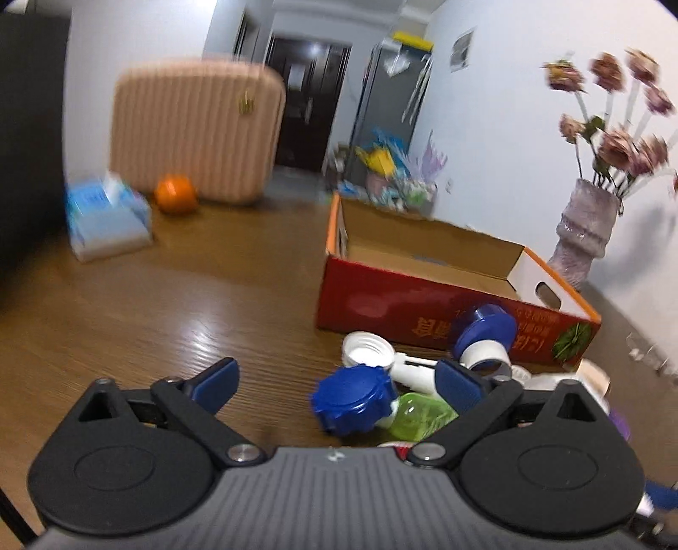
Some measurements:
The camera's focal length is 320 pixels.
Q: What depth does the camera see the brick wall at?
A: This image doesn't seem to have a brick wall in it.
Q: Give a pixel on any box, and its distance along the optical axis in centimetres.
A: 424,305, 26.3 cm
Q: At which pixel can you see a green bottle, and how far away, in centimetres?
A: 419,416, 17.9 cm
Q: Give a pixel on a tissue pack, and its distance along the optical axis in centimetres.
A: 106,215, 28.2 cm
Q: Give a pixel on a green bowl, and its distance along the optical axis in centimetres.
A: I can't tell, because I don't see any green bowl.
Q: Going by depth from the camera, is the spot at 348,12 the nearer one relative to the spot at 511,461? Return a boolean.
A: False
